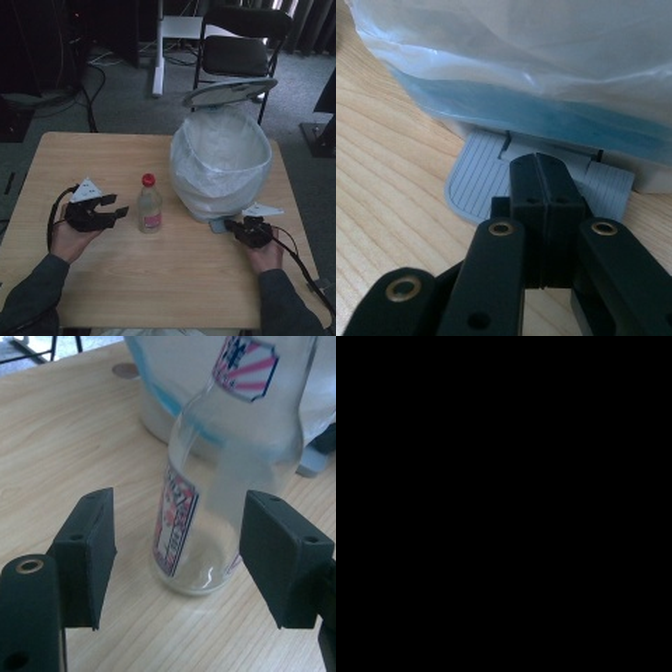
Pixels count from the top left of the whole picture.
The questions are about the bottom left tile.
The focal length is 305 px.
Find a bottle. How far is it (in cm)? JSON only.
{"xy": [205, 510], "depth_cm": 15.1}
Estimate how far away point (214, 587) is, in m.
0.210
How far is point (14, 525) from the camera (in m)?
0.245
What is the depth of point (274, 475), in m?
0.139
